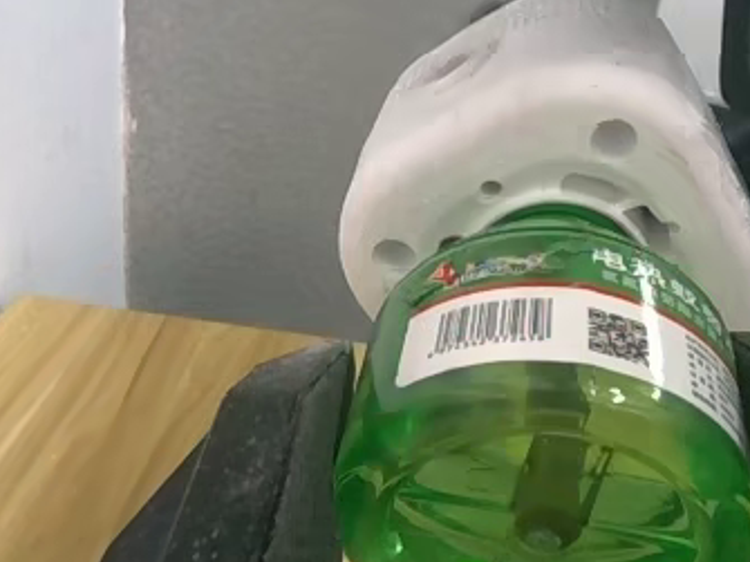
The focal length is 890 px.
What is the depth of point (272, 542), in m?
0.065
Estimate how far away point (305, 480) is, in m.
0.076
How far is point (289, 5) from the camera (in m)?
0.680
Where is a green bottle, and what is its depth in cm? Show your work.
Pixel: (547, 493)
Opposite edges: (337, 470), (738, 397)
Size in pixels = sqrt((738 - 337)^2 + (470 - 397)^2) = 408 px
Physical size: about 3.9 cm
Depth = focal length * physical size / size in pixels = 890 * 3.9 / 408 = 8.5 cm
